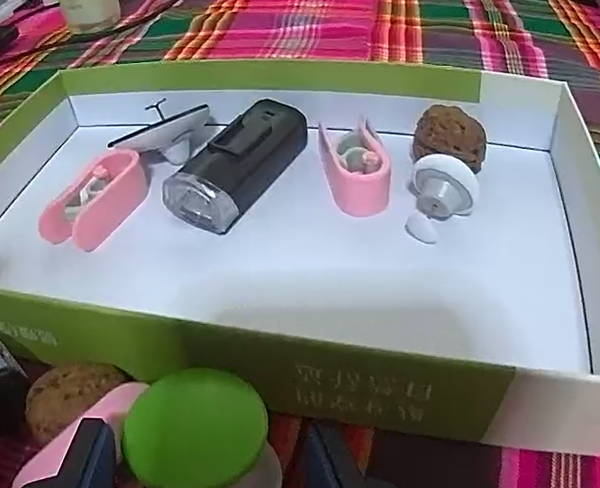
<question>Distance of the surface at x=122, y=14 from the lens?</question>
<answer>422 mm</answer>
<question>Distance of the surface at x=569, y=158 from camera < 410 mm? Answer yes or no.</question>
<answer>yes</answer>
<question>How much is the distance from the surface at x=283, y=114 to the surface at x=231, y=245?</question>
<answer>63 mm</answer>
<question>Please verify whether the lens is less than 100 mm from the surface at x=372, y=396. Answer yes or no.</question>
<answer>no</answer>
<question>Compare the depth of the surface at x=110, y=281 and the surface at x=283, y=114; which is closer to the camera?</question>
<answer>the surface at x=110, y=281</answer>
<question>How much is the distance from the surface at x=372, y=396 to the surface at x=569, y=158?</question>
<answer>131 mm</answer>
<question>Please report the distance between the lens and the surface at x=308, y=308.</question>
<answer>174 mm</answer>
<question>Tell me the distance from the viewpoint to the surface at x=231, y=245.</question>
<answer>198 mm</answer>
